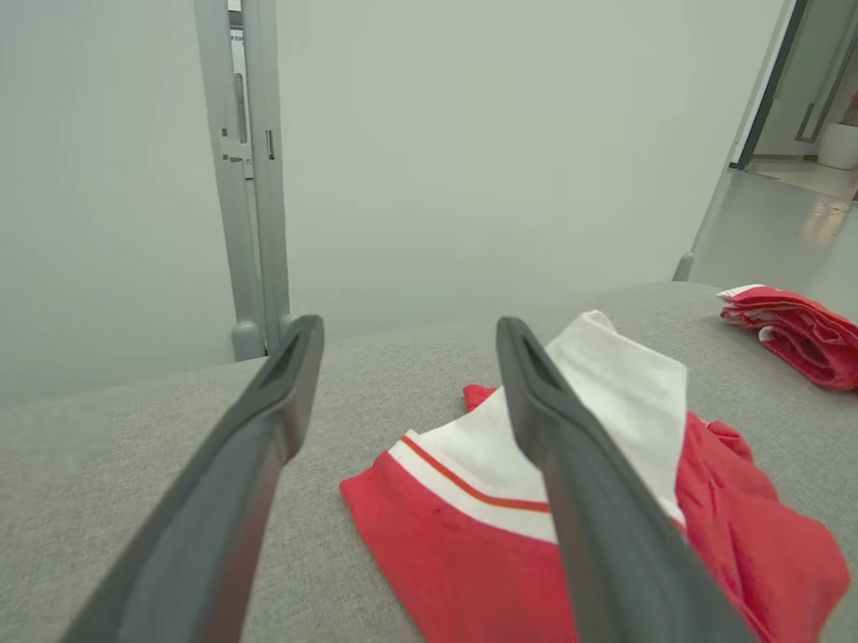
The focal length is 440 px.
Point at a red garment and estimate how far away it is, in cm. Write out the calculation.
Location: (847, 358)
Edges: (820, 385), (850, 322)
Size in pixels = sqrt((850 - 820)^2 + (385 - 322)^2) = 70 px
Actual size ≈ 5.9 cm
Depth = focal length * actual size / size in pixels = 440 * 5.9 / 70 = 37.1 cm
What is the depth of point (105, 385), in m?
0.583
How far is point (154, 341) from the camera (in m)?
0.586
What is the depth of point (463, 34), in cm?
57.6
